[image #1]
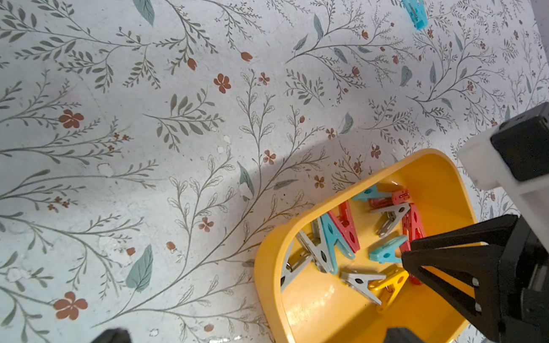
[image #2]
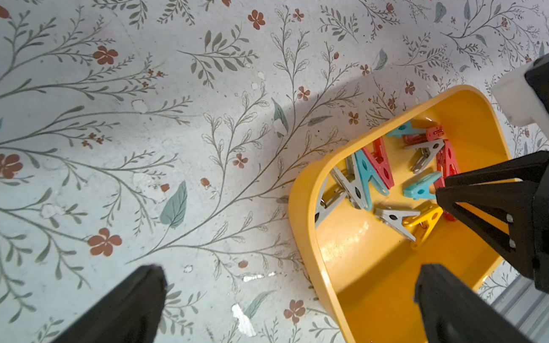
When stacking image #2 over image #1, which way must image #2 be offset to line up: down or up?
down

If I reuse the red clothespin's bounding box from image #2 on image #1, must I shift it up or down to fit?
down

